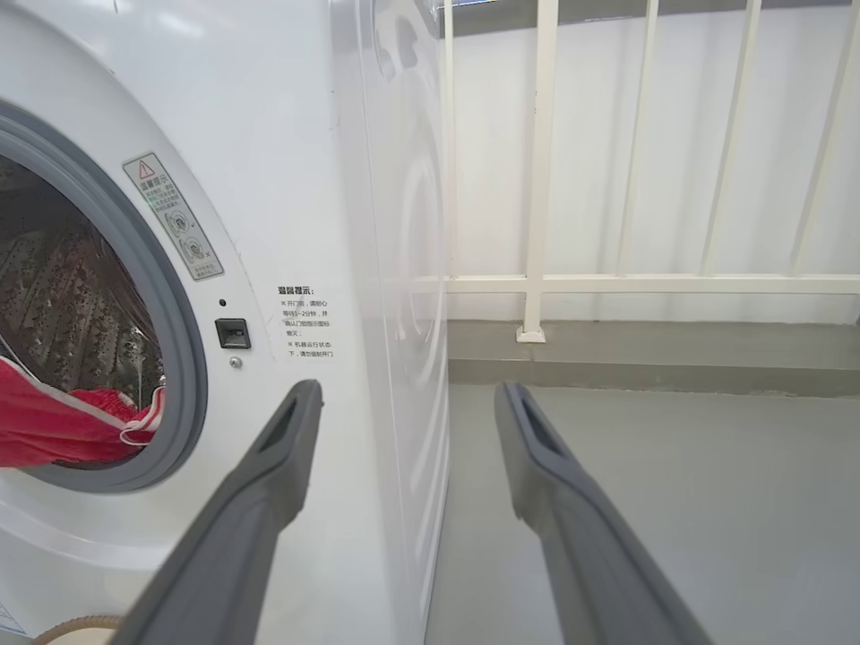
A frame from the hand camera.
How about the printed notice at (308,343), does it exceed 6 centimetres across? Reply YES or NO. NO
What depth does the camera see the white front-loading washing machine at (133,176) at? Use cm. 27.5
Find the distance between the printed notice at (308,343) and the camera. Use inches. 10.9
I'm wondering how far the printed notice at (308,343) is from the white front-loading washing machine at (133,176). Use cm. 15.4
